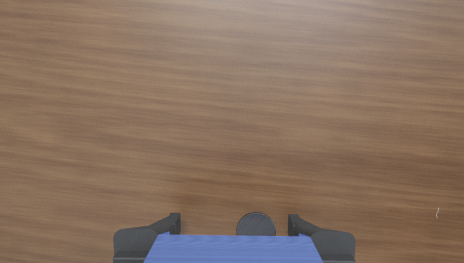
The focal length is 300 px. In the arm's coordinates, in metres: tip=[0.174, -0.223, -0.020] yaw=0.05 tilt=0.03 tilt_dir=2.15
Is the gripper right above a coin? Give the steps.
Coin: pixel (256, 225)
Where the gripper would land: (234, 217)
Offset right in the picture: about 0.013 m
Offset up in the picture: about -0.004 m
Picture right, in the arm's axes = (cos(yaw), sin(yaw)) = (cos(0.05), sin(0.05)) = (0.999, 0.050)
Picture up, in the arm's axes = (-sin(yaw), cos(yaw)) = (-0.050, 0.999)
Move = offset right * picture right + offset up * picture up = 0.013 * (0.999, 0.050) + (-0.004) * (-0.050, 0.999) = (0.013, -0.003) m
New position = tip + move = (0.174, -0.223) + (0.013, -0.003) = (0.187, -0.226) m
Distance to move = sqrt(0.013^2 + (-0.003)^2) = 0.013 m
Lined up (within 0.02 m)? 0.013 < 0.02, so yes
